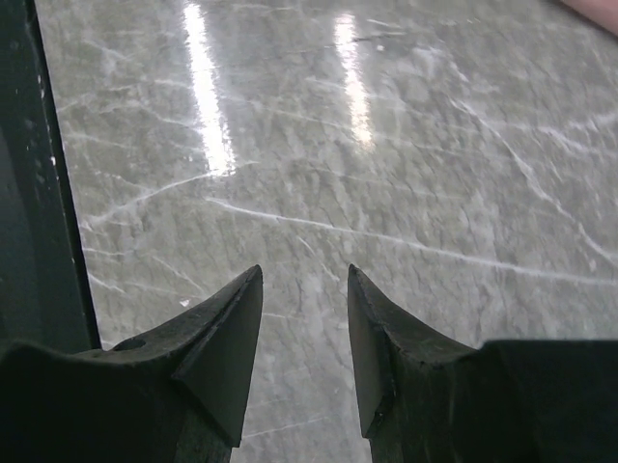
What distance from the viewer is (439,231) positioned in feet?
0.943

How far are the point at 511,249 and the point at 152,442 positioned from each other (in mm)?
285

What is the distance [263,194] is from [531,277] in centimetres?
21.4

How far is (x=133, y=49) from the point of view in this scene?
0.289 meters

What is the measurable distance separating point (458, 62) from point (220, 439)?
0.952ft

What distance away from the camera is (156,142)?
29.1cm

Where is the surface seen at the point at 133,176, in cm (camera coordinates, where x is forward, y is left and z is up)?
(29.2, 14.1, 4.1)

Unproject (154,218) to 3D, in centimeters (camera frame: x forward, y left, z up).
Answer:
(29.3, 12.5, 0.9)

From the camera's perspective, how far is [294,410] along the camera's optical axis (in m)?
0.297

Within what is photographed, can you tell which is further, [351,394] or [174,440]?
[351,394]

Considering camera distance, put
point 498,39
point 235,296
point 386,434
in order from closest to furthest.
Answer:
point 386,434
point 235,296
point 498,39

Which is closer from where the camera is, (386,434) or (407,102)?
(386,434)

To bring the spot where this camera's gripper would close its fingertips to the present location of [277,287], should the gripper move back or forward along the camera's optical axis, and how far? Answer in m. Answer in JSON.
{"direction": "forward", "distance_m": 0.144}

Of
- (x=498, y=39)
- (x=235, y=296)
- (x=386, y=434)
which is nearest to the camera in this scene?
(x=386, y=434)

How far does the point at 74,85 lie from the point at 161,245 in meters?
0.141

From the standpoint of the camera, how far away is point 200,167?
29.1 cm

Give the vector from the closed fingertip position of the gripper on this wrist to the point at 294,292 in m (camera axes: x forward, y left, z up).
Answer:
(0.144, 0.012, -0.030)

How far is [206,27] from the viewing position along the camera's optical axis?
28.7 centimetres

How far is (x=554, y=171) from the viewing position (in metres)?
0.283

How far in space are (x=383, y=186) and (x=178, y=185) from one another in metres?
0.157

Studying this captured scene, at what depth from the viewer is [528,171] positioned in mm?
284

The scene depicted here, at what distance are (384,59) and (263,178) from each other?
0.128 metres

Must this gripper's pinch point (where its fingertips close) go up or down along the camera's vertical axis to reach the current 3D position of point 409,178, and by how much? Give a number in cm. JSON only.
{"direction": "up", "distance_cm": 5.7}

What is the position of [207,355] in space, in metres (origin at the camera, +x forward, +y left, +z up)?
(0.078, 0.023, -0.026)

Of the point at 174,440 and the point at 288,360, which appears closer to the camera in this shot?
the point at 174,440

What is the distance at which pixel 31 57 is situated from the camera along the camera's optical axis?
0.290 m

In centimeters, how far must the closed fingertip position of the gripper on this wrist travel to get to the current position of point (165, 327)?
6.8
